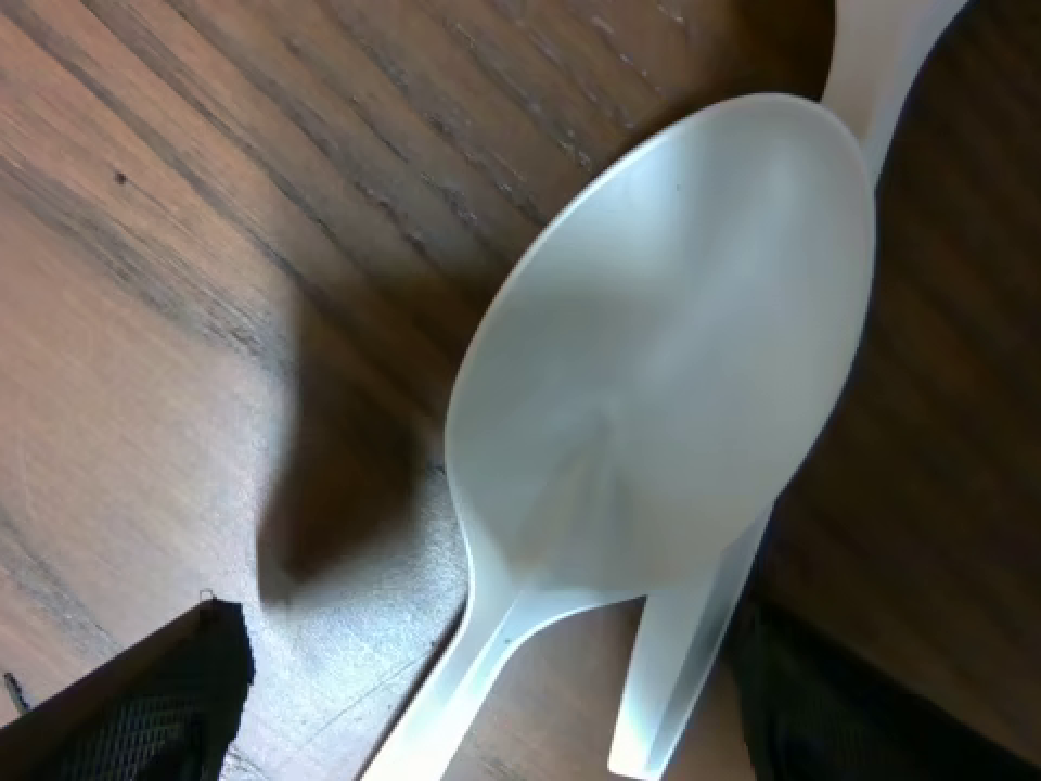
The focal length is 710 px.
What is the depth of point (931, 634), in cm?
9.3
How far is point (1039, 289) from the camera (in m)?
0.079
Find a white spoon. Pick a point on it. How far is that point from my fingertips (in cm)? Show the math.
Where the fingertips would meet: at (476, 641), depth ≈ 9.5 cm
White spoon: at (658, 361), depth ≈ 7.9 cm
Forward = object depth − fingertip depth = 7.9 − 9.5 = -1.6 cm
Right of the fingertips ≈ 2.1 cm
Down from the fingertips ≈ -3.7 cm
Total distance = √(forward² + right² + down²) = √((-1.6)² + 2.1² + (-3.7)²) = 4.5 cm
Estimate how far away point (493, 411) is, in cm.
8.4
